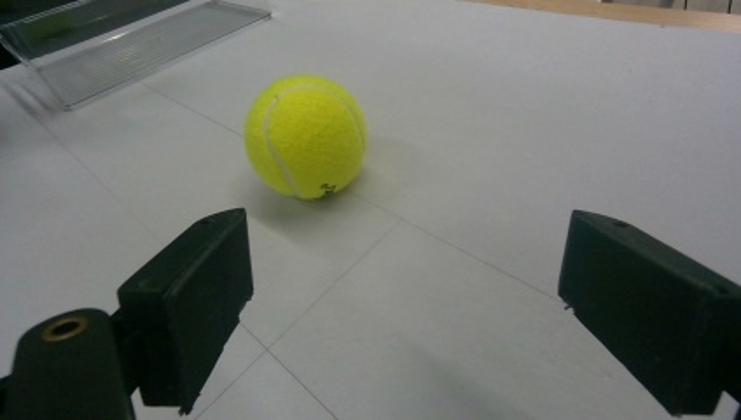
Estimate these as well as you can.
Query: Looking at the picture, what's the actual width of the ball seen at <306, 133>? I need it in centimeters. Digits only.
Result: 6.2
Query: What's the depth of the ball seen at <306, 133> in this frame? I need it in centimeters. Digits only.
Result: 18.2
